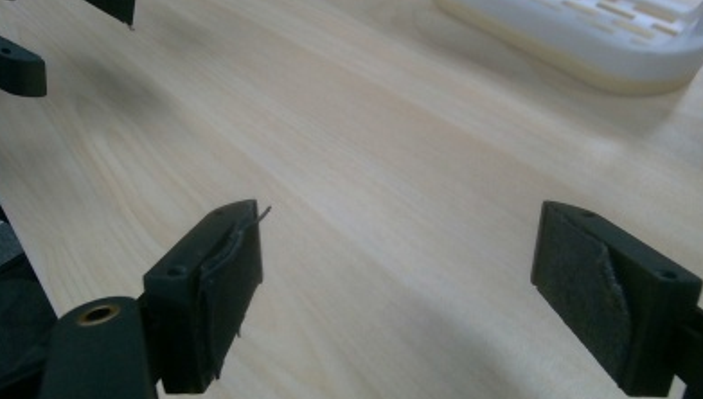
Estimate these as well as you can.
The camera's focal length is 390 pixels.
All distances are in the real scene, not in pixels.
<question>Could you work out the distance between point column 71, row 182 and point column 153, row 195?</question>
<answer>55 millimeters.</answer>
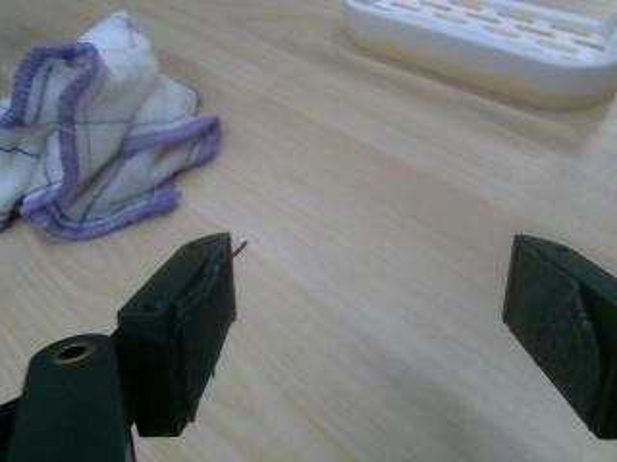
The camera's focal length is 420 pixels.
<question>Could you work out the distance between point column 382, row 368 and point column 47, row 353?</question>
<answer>109 millimeters.</answer>
